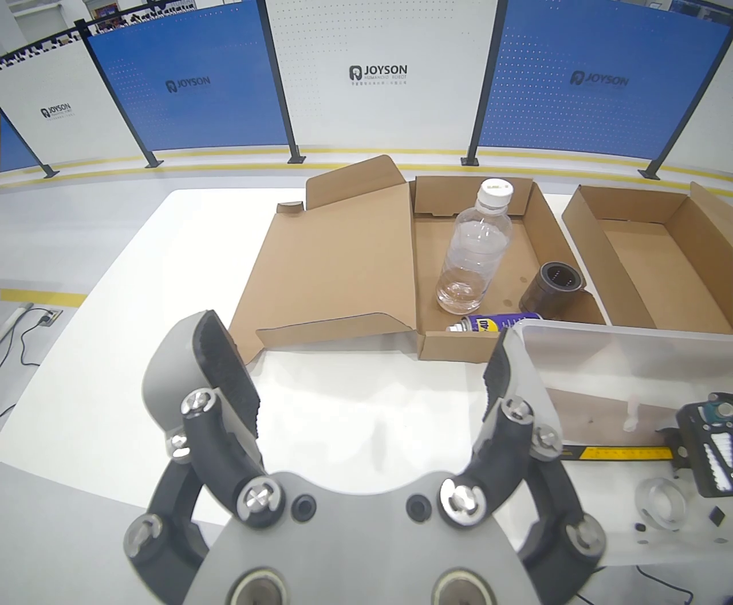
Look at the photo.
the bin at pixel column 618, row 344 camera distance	274 mm
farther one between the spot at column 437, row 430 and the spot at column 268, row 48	the spot at column 268, row 48
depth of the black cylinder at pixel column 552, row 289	326 mm
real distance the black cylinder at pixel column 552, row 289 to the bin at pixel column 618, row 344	89 mm
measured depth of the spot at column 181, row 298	448 mm
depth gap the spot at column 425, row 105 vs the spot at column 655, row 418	1654 mm
